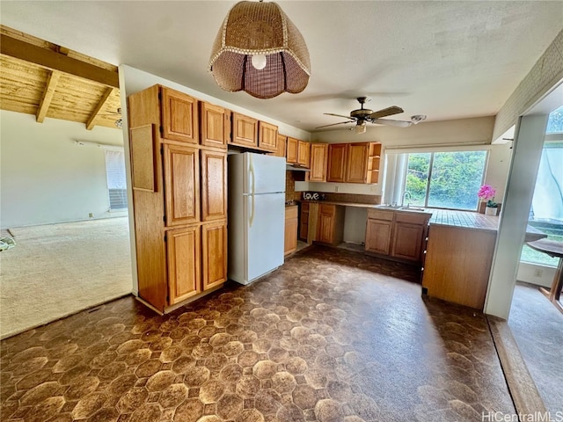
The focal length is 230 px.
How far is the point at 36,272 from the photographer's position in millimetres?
3178

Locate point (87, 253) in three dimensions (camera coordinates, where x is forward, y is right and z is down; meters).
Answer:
(4.00, -3.42, 0.75)

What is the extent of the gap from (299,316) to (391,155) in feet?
12.4

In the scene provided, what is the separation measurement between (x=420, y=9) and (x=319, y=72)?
107 cm

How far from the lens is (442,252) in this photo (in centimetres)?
285

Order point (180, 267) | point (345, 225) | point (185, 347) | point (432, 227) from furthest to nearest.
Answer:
point (345, 225), point (432, 227), point (180, 267), point (185, 347)

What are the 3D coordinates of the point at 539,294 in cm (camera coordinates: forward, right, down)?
(295, 336, 109)

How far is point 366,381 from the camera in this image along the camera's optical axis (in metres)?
1.65

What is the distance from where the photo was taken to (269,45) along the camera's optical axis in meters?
0.99

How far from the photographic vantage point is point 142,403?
145cm

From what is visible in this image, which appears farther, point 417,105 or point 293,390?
point 417,105

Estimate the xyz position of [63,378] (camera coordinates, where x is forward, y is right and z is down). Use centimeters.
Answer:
(161, -155, 119)

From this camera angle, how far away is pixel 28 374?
5.38 feet

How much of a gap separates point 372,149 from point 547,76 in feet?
9.40

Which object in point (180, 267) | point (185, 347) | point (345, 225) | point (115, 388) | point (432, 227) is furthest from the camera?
point (345, 225)

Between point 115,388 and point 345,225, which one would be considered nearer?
point 115,388

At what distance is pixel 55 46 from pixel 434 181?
6263mm

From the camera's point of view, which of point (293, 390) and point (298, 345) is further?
point (298, 345)

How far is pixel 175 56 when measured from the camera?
2.16 m

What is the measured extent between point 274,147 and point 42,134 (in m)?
6.32

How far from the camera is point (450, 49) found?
6.21ft

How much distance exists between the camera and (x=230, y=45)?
3.28 feet

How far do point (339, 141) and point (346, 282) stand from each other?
10.7 ft
